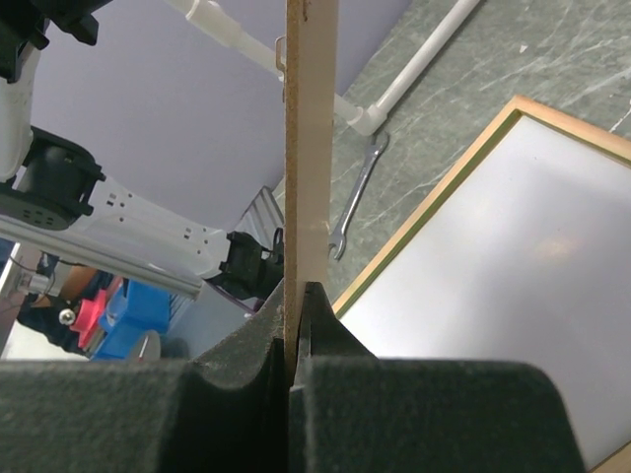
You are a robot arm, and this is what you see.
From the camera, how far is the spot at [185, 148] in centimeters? ~84.4 cm
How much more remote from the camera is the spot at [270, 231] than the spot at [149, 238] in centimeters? ~29.9 cm
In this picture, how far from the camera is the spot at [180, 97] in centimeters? ~78.9 cm
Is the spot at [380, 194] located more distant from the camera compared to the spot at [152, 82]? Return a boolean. false
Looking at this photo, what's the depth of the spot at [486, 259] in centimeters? ~46.4 cm
